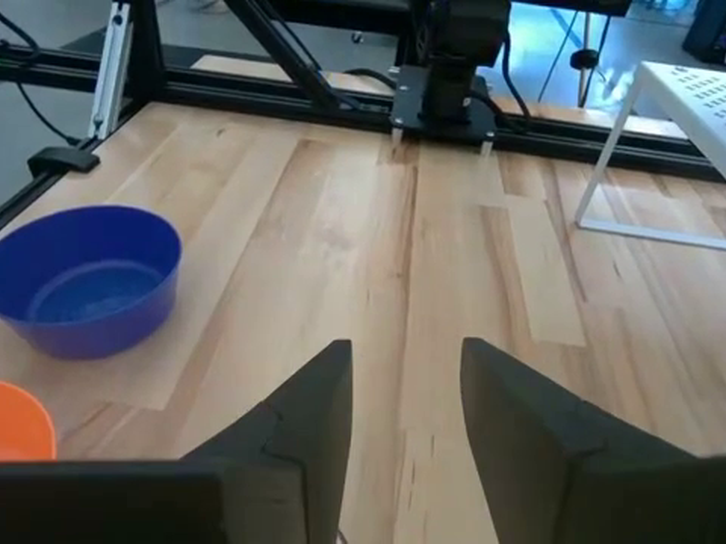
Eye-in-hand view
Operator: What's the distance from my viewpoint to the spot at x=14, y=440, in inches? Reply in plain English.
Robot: Along the camera's viewing axis, the spot at x=14, y=440 is 9.9 inches out.
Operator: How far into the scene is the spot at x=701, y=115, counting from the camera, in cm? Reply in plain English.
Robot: Along the camera's viewing axis, the spot at x=701, y=115 is 30.6 centimetres out.
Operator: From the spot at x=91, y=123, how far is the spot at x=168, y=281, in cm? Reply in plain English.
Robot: The spot at x=91, y=123 and the spot at x=168, y=281 are 32.7 centimetres apart.
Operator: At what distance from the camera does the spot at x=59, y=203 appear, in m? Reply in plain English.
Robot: The estimated depth of the spot at x=59, y=203 from the camera is 0.432 metres.
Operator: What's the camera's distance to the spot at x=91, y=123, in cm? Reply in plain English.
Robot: The estimated depth of the spot at x=91, y=123 from the camera is 53.2 centimetres.
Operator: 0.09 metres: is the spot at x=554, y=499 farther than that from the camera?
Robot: No
